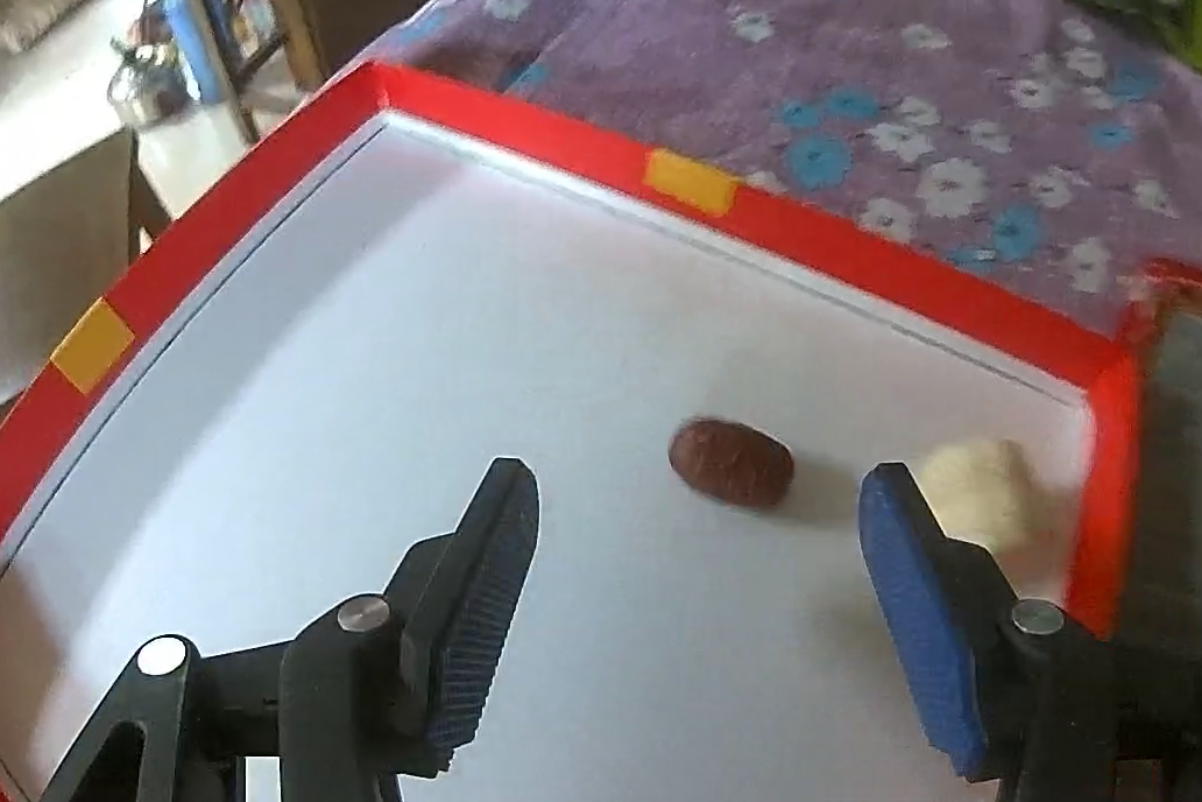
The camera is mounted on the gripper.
From the camera's viewpoint, would 'go left of the pale cream fruit at pixel (980, 480)' be a good hint for finding the dark red date?
Answer:
yes
If the frame were rotated by one half-turn, where would the dark red date sit relative to the pale cream fruit at pixel (980, 480), left or right?
Answer:
right
